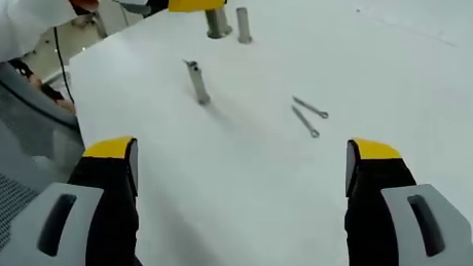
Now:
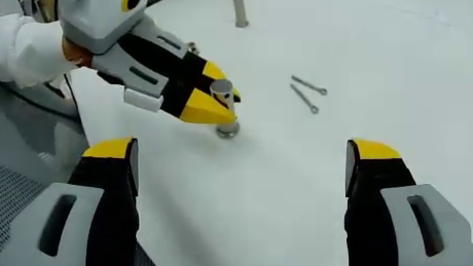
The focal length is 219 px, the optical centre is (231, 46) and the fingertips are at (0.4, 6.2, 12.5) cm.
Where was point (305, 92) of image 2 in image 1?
[306, 115]
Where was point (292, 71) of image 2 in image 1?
[293, 91]
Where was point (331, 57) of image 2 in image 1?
[334, 77]
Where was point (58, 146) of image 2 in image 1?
[55, 152]
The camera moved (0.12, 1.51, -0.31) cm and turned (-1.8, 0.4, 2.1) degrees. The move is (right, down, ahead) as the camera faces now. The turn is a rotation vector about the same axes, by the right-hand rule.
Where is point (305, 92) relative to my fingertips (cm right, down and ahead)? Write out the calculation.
Same point in image 1: (306, 115)
Lens distortion: too large to triangulate
Estimated depth: about 24.7 cm
Right of the camera: about 8.9 cm
Down from the camera: about 5.5 cm
From the fingertips = (right, down, depth) - fingertips = (8.9, 5.5, 24.7) - (0.4, 6.2, 12.5) = (8.5, -0.7, 12.2) cm
Between the fingers? no
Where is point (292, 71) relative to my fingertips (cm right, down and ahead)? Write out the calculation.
Same point in image 1: (293, 91)
Lens distortion: too large to triangulate
Estimated depth: about 28.3 cm
Right of the camera: about 8.2 cm
Down from the camera: about 3.3 cm
From the fingertips = (right, down, depth) - fingertips = (8.2, 3.3, 28.3) - (0.4, 6.2, 12.5) = (7.8, -2.9, 15.8) cm
Between the fingers? no
